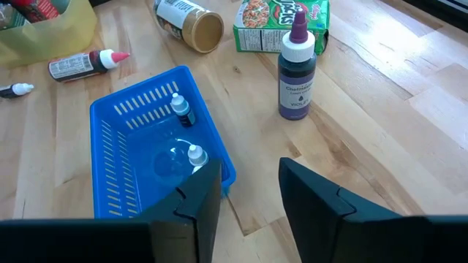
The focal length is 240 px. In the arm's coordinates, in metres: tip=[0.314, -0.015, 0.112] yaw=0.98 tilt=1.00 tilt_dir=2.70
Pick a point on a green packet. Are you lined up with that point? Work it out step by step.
Green packet: pixel (265, 15)
Spot straight below the gripper: (275, 231)
Error right in the image ≈ 0.016 m, after correcting for the viewing angle (in raw pixels, the point is left of the landing spot)
Error up in the image ≈ 0.263 m
Image right, in the arm's axes = (cos(yaw), sin(yaw)) = (cos(0.98), sin(0.98)) = (0.557, 0.830)
Image up, in the arm's axes = (-sin(yaw), cos(yaw)) = (-0.830, 0.557)
Move = error right × image right + error up × image up = 0.016 × (0.557, 0.830) + 0.263 × (-0.830, 0.557) = (-0.209, 0.160) m
New position = tip + move = (0.314, -0.015) + (-0.209, 0.160) = (0.105, 0.145) m
Length of the move = √((-0.209)² + 0.160²) = 0.263 m
Lined up (within 0.02 m)? 0.263 ≥ 0.02, so no
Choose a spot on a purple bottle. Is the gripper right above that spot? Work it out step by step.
Purple bottle: pixel (297, 58)
Spot straight below the gripper: (275, 231)
Error right in the image ≈ 0.037 m
Error up in the image ≈ 0.117 m
Image right, in the arm's axes = (cos(yaw), sin(yaw)) = (cos(0.98), sin(0.98)) = (0.557, 0.830)
Image up, in the arm's axes = (-sin(yaw), cos(yaw)) = (-0.830, 0.557)
Move = error right × image right + error up × image up = 0.037 × (0.557, 0.830) + 0.117 × (-0.830, 0.557) = (-0.077, 0.096) m
New position = tip + move = (0.314, -0.015) + (-0.077, 0.096) = (0.237, 0.081) m
Length of the move = √((-0.077)² + 0.096²) = 0.123 m
Lined up (within 0.02 m)? 0.123 ≥ 0.02, so no
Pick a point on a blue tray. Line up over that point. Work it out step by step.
Blue tray: pixel (135, 123)
Spot straight below the gripper: (275, 231)
Error right in the image ≈ -0.153 m
Error up in the image ≈ 0.122 m
Image right, in the arm's axes = (cos(yaw), sin(yaw)) = (cos(0.98), sin(0.98)) = (0.557, 0.830)
Image up, in the arm's axes = (-sin(yaw), cos(yaw)) = (-0.830, 0.557)
Move = error right × image right + error up × image up = -0.153 × (0.557, 0.830) + 0.122 × (-0.830, 0.557) = (-0.186, -0.059) m
New position = tip + move = (0.314, -0.015) + (-0.186, -0.059) = (0.128, -0.074) m
Length of the move = √((-0.186)² + (-0.059)²) = 0.195 m
Lined up to begin with (within 0.02 m)? 0.195 ≥ 0.02, so no
